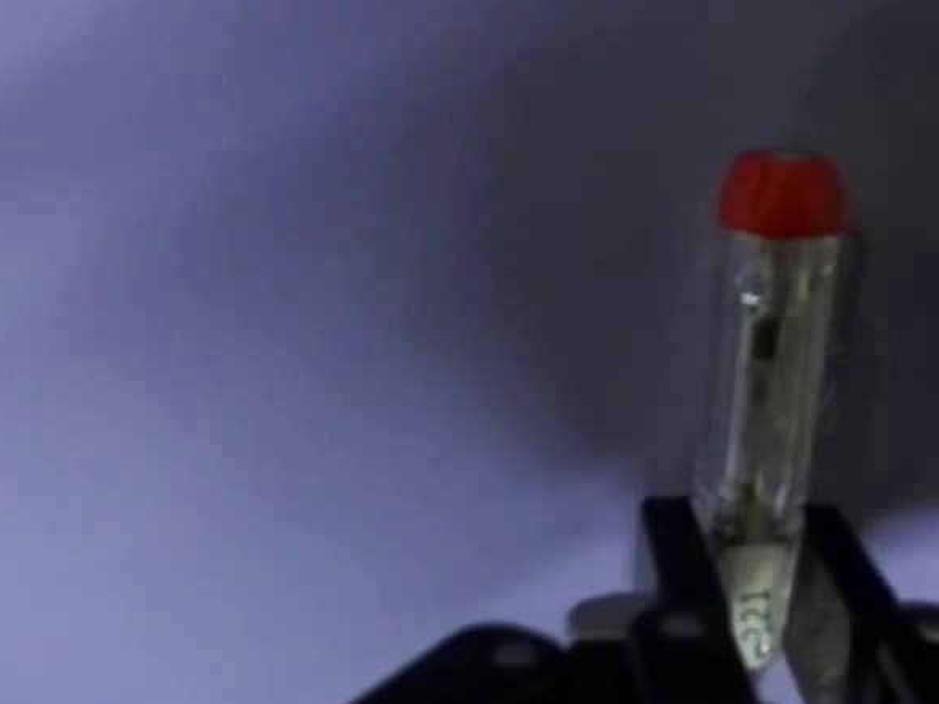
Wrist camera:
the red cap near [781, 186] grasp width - 1.5 cm
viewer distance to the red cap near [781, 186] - 14.5 cm
